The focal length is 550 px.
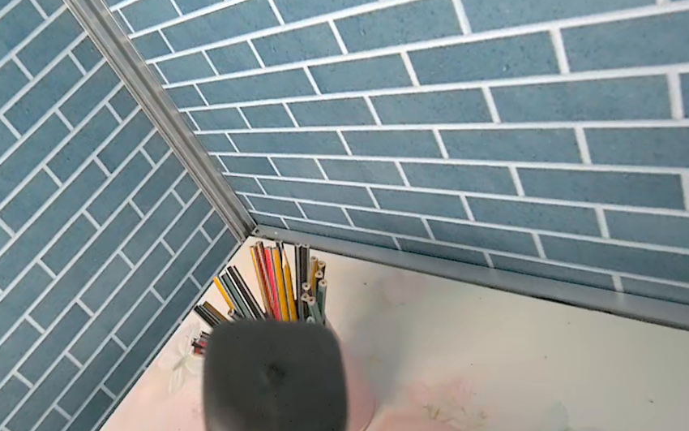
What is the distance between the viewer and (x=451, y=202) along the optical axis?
2.067 ft

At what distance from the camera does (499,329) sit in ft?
1.924

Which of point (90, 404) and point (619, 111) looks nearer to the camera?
point (619, 111)

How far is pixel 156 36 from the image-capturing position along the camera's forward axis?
71.3cm

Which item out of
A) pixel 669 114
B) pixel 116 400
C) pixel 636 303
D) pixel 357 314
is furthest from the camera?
pixel 116 400

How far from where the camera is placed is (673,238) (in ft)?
1.689

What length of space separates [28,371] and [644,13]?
0.764 m

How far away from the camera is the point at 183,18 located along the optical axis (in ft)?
2.128

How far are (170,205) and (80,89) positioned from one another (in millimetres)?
220

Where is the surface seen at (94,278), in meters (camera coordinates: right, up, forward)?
(-0.377, -0.090, 0.761)

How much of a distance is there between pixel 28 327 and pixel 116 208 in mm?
206

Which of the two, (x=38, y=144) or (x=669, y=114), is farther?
(x=38, y=144)

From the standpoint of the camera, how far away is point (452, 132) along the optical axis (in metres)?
0.554

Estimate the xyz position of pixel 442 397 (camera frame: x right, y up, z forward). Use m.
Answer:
(0.088, -0.165, 0.557)

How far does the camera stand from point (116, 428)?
69.8 cm

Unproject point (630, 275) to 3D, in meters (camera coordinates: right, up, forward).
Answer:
(0.249, -0.053, 0.570)

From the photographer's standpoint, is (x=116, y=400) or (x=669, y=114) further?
(x=116, y=400)

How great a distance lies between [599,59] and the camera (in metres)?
0.434

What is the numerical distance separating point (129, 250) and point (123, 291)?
6.1 cm

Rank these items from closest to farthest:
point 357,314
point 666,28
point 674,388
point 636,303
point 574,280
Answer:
1. point 666,28
2. point 674,388
3. point 636,303
4. point 574,280
5. point 357,314

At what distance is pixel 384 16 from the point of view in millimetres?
498

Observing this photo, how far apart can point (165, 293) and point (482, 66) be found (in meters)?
0.594

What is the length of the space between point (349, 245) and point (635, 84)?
423 mm
